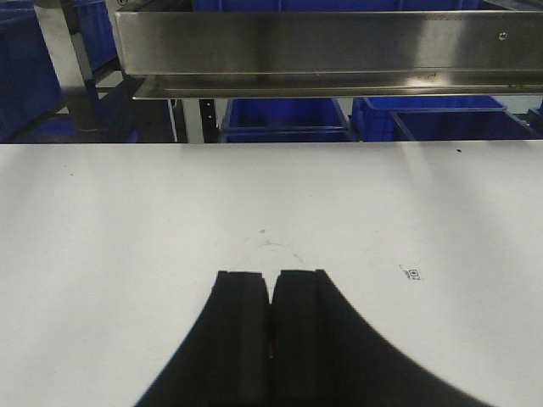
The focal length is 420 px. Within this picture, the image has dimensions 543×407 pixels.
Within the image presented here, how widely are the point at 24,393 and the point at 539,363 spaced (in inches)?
16.08

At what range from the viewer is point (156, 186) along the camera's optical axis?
517mm

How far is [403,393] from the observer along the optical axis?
0.218 ft

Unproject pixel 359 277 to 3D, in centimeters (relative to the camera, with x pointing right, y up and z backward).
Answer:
(8.6, -8.5, -41.1)

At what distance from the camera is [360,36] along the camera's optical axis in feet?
1.582

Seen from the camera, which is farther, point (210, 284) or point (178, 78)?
point (178, 78)

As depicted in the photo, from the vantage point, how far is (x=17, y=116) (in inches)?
28.26

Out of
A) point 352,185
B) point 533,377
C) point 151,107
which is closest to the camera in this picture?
point 533,377

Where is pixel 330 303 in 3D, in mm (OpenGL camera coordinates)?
(14, -26, -99)

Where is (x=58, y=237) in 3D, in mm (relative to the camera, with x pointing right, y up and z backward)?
(-226, -50, -451)

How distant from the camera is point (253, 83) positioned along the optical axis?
1.771ft

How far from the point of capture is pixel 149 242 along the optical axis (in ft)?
1.461

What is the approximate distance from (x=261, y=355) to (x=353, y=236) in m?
0.381

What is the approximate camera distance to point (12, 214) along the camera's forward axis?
18.87 inches

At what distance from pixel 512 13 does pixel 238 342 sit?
1.713 feet

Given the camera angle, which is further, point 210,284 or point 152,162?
point 152,162

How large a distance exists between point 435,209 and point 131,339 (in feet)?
1.142

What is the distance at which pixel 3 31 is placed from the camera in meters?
0.666

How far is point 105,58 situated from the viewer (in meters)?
1.228

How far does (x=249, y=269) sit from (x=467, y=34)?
0.361 m

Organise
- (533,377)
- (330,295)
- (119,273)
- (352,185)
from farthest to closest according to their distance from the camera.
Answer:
(352,185) → (119,273) → (533,377) → (330,295)

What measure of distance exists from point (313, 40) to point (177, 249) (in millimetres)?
281

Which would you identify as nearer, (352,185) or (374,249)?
(374,249)
